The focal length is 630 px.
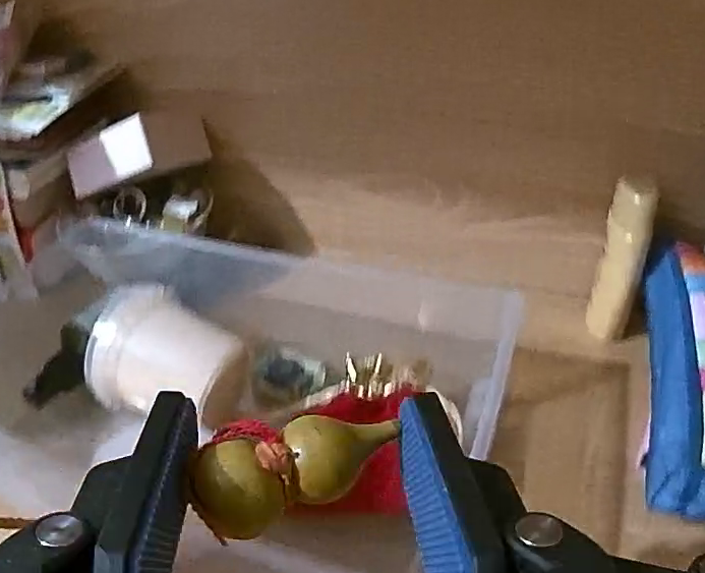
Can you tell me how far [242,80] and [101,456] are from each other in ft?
0.832

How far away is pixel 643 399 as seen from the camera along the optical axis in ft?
1.100

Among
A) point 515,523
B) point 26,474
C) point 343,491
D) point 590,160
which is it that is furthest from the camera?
point 590,160

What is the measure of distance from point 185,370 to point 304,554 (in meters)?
0.100

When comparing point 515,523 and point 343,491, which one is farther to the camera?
point 343,491

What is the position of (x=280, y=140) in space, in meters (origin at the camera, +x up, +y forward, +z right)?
(0.098, 0.416, -0.048)

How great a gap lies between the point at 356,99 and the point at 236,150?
0.320ft

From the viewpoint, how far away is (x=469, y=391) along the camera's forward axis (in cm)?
32.8

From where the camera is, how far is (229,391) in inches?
11.74

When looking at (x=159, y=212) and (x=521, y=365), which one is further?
(x=159, y=212)

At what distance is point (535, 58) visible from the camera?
0.338 meters

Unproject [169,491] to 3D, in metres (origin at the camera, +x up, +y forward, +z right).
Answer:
(-0.033, 0.093, -0.028)

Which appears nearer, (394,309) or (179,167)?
(394,309)

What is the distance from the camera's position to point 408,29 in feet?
1.150

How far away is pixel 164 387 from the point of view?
0.927 feet

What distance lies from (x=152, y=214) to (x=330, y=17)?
0.558ft

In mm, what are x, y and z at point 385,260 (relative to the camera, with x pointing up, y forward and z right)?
(18, 443, 23)

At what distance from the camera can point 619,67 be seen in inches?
12.80

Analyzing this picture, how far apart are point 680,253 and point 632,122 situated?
0.082m

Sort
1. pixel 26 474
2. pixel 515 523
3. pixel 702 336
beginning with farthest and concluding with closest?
pixel 702 336 > pixel 26 474 > pixel 515 523

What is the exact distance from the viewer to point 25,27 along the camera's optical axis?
372 millimetres

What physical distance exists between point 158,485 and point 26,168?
1.127 ft

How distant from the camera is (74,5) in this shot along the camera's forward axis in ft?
1.297
